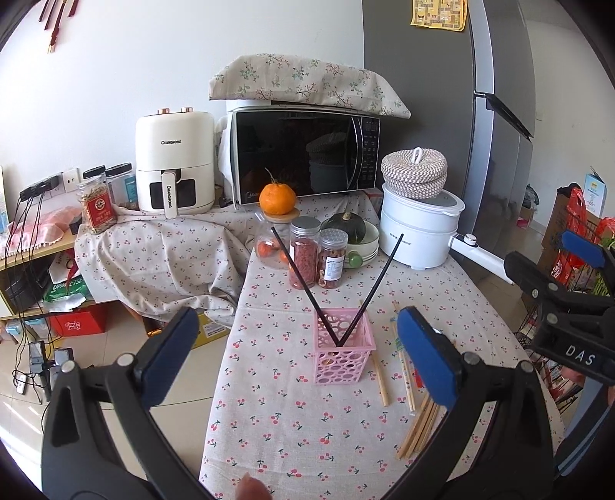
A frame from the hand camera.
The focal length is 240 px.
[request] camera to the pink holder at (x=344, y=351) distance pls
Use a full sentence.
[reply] The z-distance from the camera to the pink holder at (x=344, y=351) is 257 millimeters.
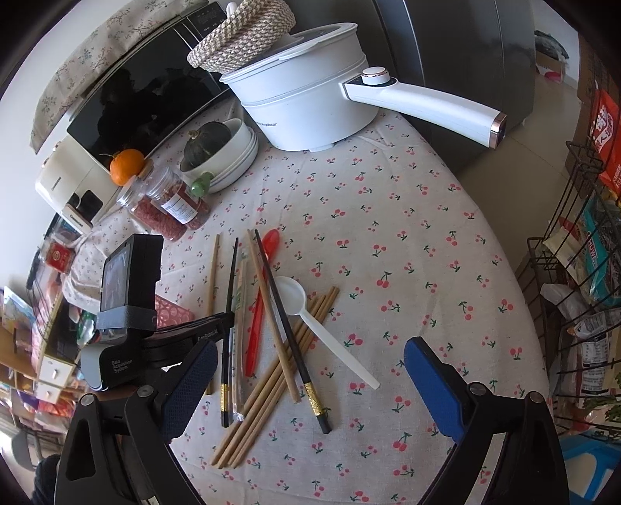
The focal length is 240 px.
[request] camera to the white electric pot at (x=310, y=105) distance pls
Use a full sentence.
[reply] The z-distance from the camera to the white electric pot at (x=310, y=105) is 270 millimeters.
